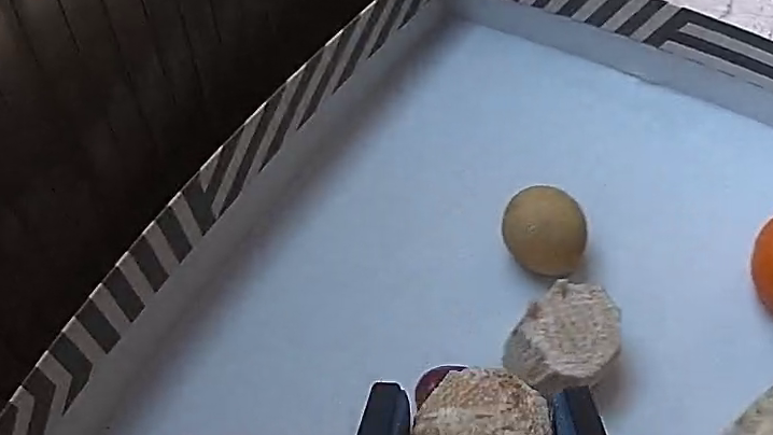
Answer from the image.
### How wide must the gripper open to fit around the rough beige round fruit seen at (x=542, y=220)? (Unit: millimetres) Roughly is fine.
Around 24 mm

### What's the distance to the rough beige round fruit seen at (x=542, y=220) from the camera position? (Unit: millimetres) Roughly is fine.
Around 180 mm

